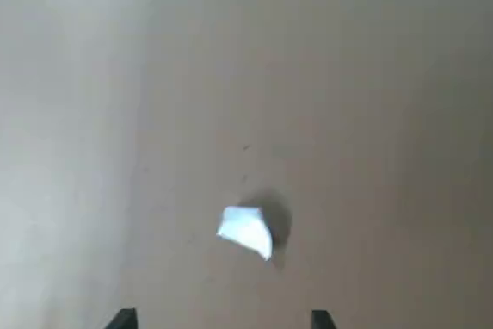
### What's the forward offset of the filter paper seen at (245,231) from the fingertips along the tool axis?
23.5 cm

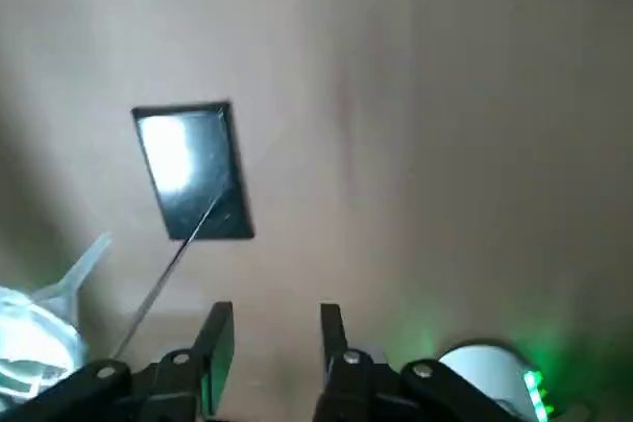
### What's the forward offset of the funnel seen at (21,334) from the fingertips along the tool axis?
8.1 cm

